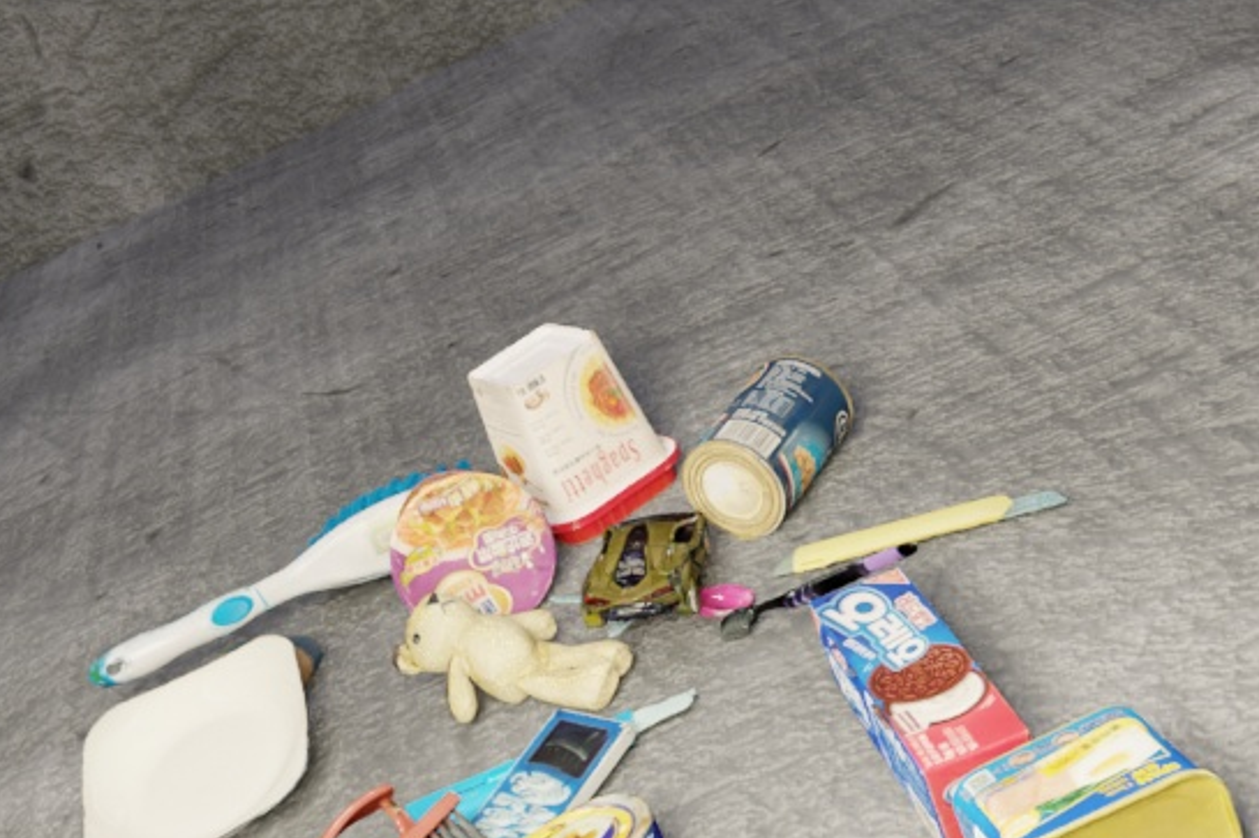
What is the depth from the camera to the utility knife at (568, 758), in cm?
122.2
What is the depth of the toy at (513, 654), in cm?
130.6
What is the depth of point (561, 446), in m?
1.439
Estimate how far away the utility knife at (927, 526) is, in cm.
127.4
